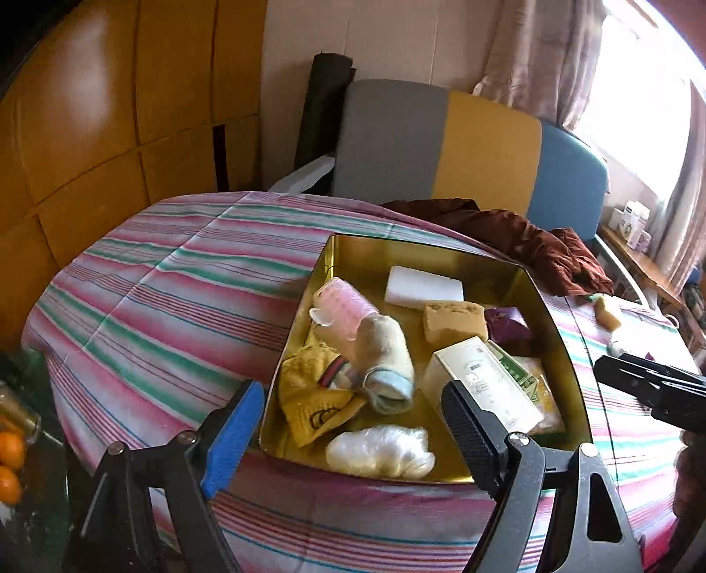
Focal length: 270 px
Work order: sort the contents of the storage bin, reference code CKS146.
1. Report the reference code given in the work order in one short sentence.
The reference code is CKS146.
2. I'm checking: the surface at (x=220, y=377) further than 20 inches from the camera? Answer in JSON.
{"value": false}
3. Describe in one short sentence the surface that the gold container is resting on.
It is resting on a surface covered with a striped, multicoloured cloth.
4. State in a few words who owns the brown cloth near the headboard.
Can't tell from the photo.
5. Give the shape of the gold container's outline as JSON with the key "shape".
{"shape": "rectangular"}
